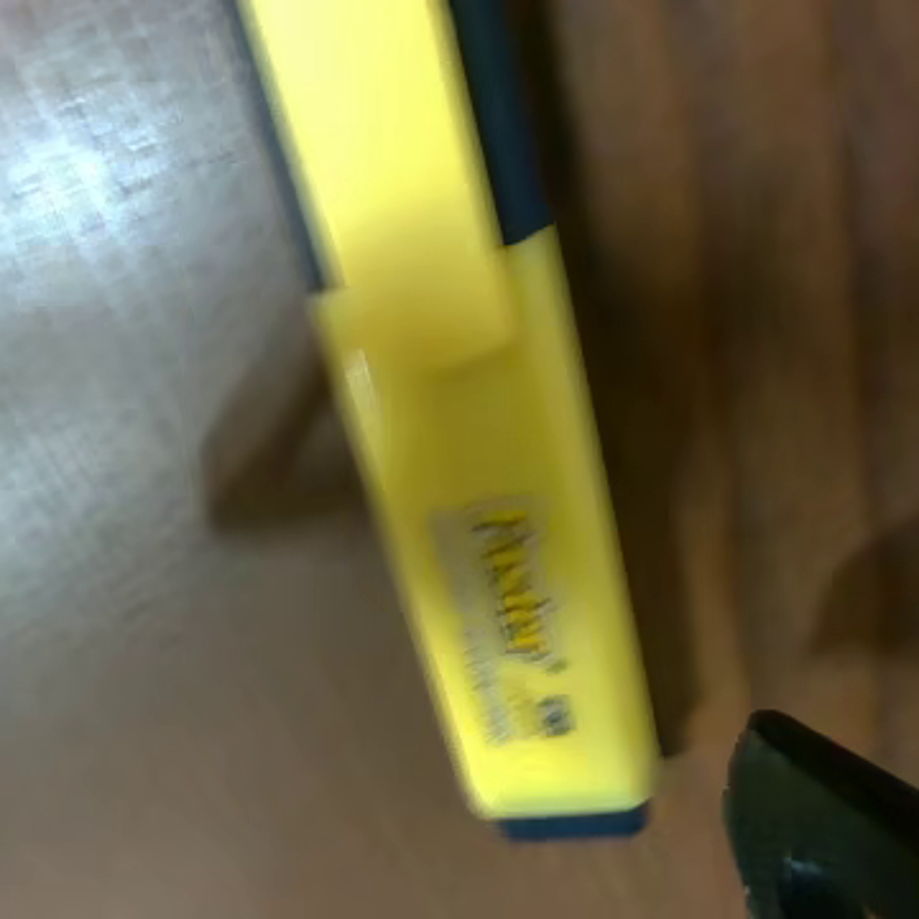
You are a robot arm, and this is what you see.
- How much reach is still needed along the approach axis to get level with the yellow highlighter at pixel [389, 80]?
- around 0.7 centimeters
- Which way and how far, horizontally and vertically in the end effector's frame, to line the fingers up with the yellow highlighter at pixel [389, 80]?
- 0.5 centimeters to the right, then 7.0 centimeters up
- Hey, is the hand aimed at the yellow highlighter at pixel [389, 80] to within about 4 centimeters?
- no
